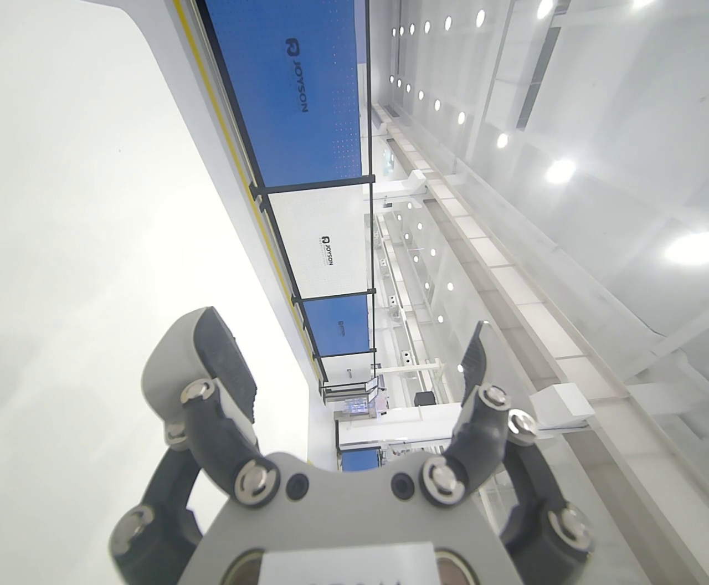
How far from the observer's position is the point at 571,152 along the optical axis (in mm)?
2438

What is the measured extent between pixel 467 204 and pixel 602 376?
9.675 feet

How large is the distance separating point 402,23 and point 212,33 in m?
5.76

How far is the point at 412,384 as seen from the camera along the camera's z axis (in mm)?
4762

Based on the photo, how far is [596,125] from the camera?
7.098ft

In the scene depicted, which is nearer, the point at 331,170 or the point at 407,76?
the point at 331,170

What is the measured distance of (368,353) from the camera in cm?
362.7

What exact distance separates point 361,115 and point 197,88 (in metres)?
1.13

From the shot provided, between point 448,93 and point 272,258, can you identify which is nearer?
point 272,258

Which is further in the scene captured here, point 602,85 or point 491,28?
point 491,28

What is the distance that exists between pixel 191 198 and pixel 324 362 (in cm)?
355.2

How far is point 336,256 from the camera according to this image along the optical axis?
2.53m

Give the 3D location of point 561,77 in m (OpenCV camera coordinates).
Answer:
(2.137, -2.303, 2.391)

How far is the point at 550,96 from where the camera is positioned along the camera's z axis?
2.55 m

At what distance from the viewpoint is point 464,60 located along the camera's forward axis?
3651 mm

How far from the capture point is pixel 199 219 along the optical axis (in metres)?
0.37

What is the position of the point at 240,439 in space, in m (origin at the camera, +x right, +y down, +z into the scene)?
(-0.030, 0.037, 0.072)

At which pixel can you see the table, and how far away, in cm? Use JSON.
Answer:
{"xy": [83, 165], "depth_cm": 20.6}
